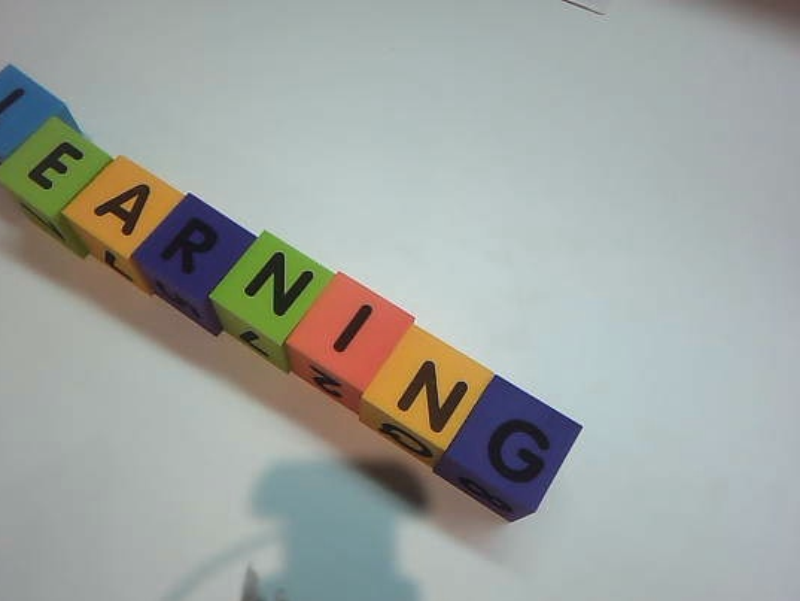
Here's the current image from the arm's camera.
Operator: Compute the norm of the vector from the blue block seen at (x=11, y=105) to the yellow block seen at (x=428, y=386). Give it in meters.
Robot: ~0.301 m
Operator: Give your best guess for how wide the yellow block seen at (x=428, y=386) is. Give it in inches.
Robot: Close to 2.0 in.
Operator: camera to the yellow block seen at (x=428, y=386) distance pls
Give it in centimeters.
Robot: Close to 34.9 cm.
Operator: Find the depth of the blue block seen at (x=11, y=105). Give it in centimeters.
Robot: That's 41.0 cm.
